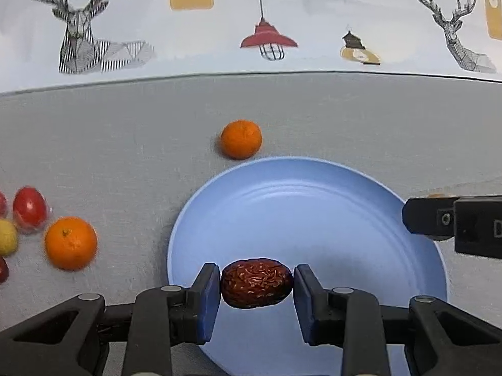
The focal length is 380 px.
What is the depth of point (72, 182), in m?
0.294
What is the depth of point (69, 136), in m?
0.330
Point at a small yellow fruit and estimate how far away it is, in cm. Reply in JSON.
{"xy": [2, 236], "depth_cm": 22.5}
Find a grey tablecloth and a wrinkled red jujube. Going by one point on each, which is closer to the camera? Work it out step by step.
Grey tablecloth: at (118, 127), depth ≈ 35.0 cm
Wrinkled red jujube: at (256, 282), depth ≈ 13.4 cm
Compare the depths: 13.4 < 35.0
Answer: wrinkled red jujube
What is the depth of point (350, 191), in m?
0.312
